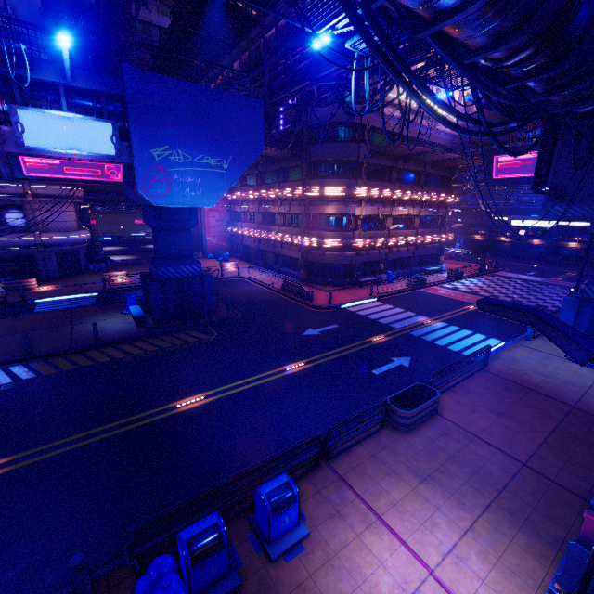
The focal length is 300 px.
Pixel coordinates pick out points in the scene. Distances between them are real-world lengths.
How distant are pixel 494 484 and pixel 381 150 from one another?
26.3 m

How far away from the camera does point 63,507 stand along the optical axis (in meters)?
7.70

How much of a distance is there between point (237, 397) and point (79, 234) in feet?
98.0

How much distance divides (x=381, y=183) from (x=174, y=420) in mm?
27490

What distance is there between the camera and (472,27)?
4996 millimetres

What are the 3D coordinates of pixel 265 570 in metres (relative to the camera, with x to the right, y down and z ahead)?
(-0.66, 5.78, 6.29)

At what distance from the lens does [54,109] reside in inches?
508

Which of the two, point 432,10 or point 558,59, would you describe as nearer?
point 432,10

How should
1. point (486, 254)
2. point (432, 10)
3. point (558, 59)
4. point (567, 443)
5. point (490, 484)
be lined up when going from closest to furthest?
point (432, 10)
point (558, 59)
point (490, 484)
point (567, 443)
point (486, 254)

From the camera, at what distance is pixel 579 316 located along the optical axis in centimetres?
1727

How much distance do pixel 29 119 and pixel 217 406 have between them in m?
14.0

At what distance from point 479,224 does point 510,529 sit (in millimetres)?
61006

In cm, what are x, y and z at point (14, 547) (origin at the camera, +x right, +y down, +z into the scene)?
(-646, 571, 679)

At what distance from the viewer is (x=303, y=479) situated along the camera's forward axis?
8422mm

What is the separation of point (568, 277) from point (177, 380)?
4657 centimetres

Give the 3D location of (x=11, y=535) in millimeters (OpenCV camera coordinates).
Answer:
(-6757, 5636, 7031)

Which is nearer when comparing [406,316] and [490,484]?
[490,484]

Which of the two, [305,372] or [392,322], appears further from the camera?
[392,322]

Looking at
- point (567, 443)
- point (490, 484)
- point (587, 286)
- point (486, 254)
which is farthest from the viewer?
point (486, 254)

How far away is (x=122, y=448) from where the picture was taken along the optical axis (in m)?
9.59

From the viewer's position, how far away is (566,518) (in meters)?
7.50

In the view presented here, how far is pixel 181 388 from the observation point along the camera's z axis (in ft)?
42.2

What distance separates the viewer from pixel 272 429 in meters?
10.6
